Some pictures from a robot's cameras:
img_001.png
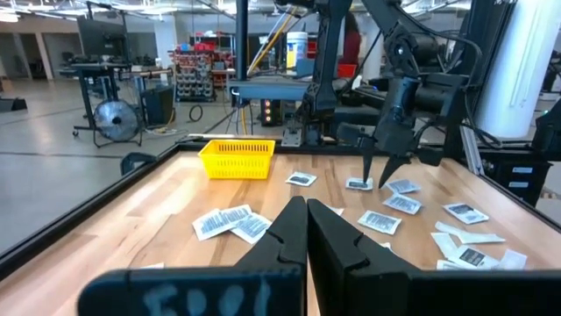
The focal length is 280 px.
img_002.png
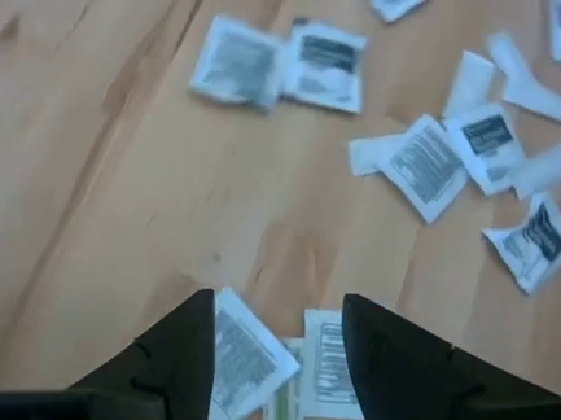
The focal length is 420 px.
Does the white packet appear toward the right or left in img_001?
right
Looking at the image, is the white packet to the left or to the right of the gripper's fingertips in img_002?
right
